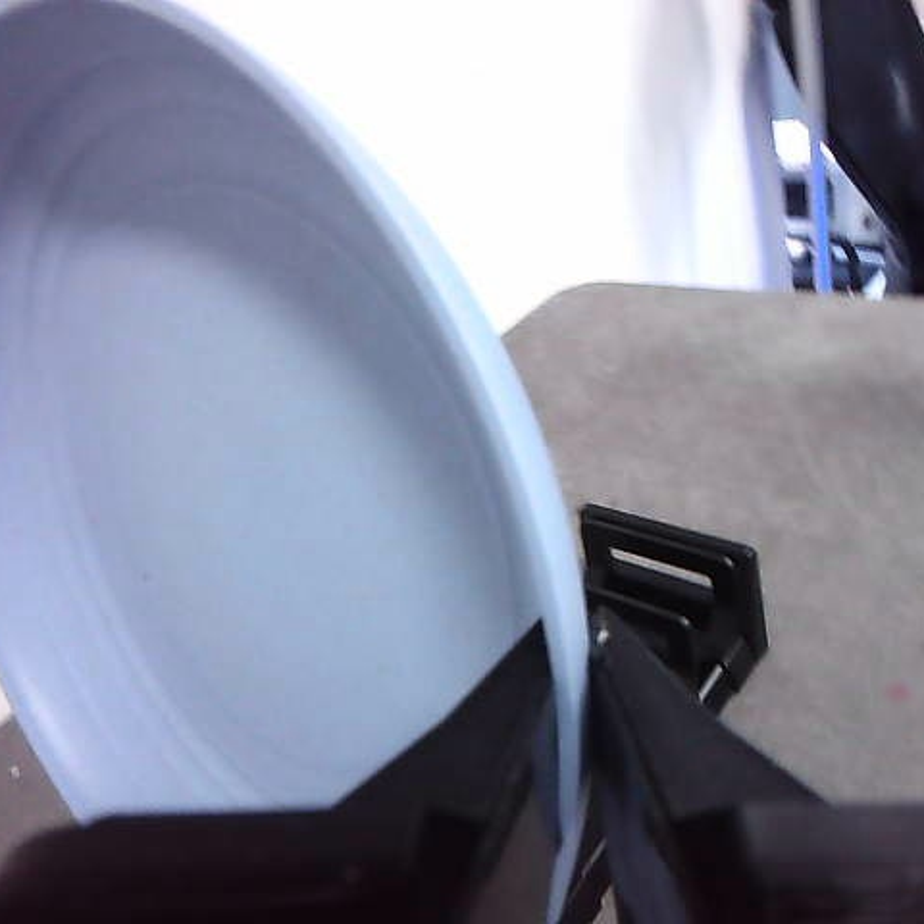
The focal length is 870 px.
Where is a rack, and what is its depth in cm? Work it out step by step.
Pixel: (688, 588)
Opposite edges: (586, 507), (763, 655)
Size in pixels = sqrt((763 - 586)**2 + (655 - 507)**2) = 231 px
True size ~ 13.9 cm
Distance = focal length * true size / size in pixels = 870 * 13.9 / 231 = 52.4 cm
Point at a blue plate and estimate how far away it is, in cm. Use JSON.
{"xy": [235, 482], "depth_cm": 17.6}
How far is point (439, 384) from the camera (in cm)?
14.1
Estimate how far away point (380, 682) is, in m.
0.169
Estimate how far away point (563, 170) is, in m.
1.033
